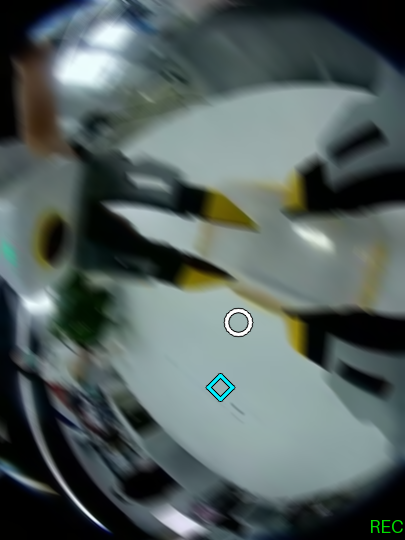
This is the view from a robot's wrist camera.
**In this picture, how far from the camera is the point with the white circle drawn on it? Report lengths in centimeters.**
26.0

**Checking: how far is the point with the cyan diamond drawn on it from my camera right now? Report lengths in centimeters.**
29.6

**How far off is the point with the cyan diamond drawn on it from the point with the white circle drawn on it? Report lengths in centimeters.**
16.2

